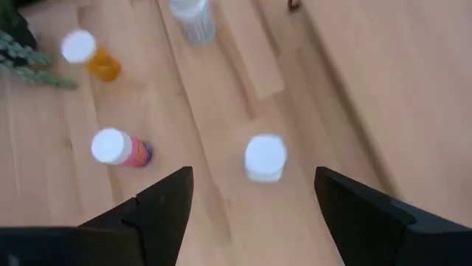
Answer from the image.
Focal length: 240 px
Input: Which one's closer to my fingers, the orange bottle at (94, 57) or the white bottle at (264, 157)?
Output: white bottle
Input: Along the gripper's forward direction, how far do the fingertips have left to the pink bottle at (122, 148) in meters? Leave out the unit.
Output: 0.141
Input: The pink bottle at (122, 148) sits on which side of the fingers, left or right?
Output: left
